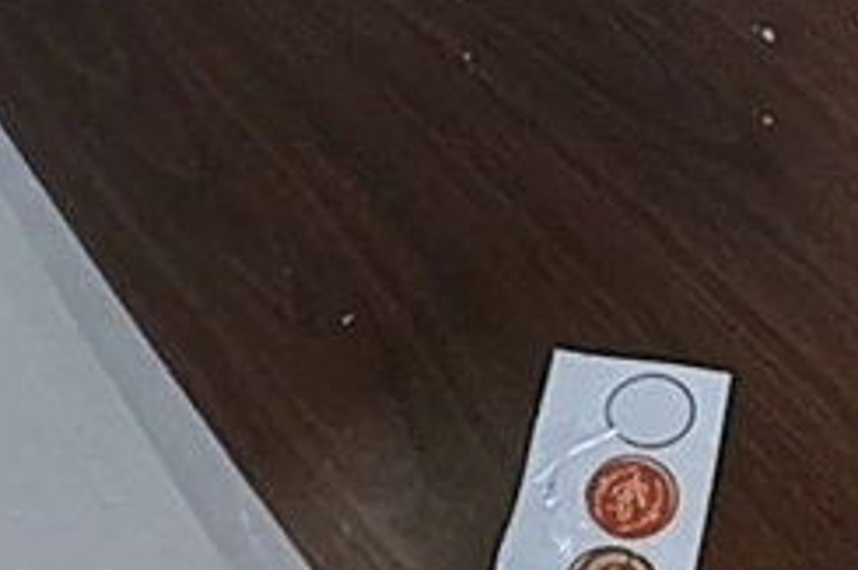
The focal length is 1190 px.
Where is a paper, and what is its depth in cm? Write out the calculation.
Pixel: (618, 480)
Edges: (519, 486), (705, 522)
Size in the image = sqrt((705 - 519)^2 + (522 - 486)^2) = 189 px
Actual size: about 6.7 cm
Depth = focal length * actual size / size in the image = 1190 * 6.7 / 189 = 42.2 cm
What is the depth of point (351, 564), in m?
0.412
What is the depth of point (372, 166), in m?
0.524
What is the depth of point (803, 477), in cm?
39.6
